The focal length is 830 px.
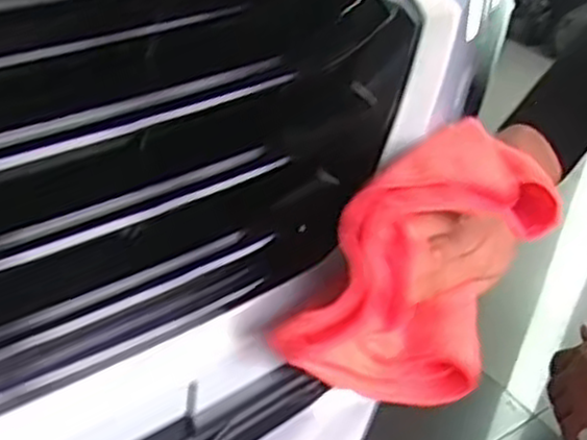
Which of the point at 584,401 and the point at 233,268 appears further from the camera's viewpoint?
the point at 584,401

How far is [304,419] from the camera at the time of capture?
2.323 feet

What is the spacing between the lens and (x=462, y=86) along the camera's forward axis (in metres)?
0.59

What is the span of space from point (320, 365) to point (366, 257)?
8.0 centimetres

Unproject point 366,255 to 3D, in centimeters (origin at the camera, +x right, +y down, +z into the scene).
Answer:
(3.9, 1.9, 43.6)

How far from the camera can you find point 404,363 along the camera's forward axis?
1.686 feet

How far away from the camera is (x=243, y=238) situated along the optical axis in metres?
0.46

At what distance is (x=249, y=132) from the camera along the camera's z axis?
0.43 metres

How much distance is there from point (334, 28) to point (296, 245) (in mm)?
124

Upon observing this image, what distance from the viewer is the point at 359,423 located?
0.68 m

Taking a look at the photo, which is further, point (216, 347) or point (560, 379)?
point (560, 379)

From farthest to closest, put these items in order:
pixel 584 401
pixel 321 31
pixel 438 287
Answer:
pixel 584 401 > pixel 438 287 > pixel 321 31

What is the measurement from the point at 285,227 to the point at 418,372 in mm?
128

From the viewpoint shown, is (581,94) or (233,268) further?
(581,94)

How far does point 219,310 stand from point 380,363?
11.3 centimetres

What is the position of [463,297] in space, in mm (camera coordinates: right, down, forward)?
(116, 53, 562)

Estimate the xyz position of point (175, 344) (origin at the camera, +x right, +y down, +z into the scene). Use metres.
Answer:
(-0.065, 0.068, 0.458)

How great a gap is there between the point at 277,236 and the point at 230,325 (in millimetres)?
57

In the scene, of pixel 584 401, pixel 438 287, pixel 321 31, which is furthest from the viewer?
pixel 584 401

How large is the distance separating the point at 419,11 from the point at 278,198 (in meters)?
0.13

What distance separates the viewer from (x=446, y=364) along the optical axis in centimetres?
51.2

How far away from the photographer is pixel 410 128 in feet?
1.59

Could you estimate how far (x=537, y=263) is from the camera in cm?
194.4
